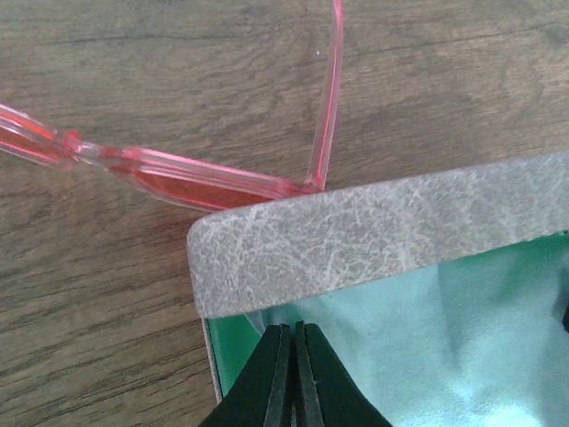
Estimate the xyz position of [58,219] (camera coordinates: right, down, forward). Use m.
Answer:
(-0.083, 0.002, 0.132)

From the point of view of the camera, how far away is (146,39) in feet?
0.526

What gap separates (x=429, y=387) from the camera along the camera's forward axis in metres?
0.129

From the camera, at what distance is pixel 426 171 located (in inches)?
6.73

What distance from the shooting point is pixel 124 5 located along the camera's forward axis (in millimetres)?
163

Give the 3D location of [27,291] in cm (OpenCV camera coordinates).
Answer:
(-8.8, 2.7, 12.3)

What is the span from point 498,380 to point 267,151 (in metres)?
0.129

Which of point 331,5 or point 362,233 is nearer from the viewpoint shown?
point 362,233

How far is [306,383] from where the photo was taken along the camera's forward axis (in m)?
0.063

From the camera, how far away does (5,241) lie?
126 millimetres

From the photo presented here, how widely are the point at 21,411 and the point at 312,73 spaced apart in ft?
0.567

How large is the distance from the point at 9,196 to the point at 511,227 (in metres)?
0.157

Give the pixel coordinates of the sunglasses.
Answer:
(178, 180)

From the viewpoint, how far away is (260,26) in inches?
6.90

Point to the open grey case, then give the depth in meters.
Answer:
[379, 234], 0.062 meters

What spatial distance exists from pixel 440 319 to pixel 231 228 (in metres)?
0.109

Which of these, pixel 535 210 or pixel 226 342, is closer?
pixel 535 210

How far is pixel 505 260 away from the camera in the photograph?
146mm

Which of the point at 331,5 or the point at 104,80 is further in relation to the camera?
the point at 331,5
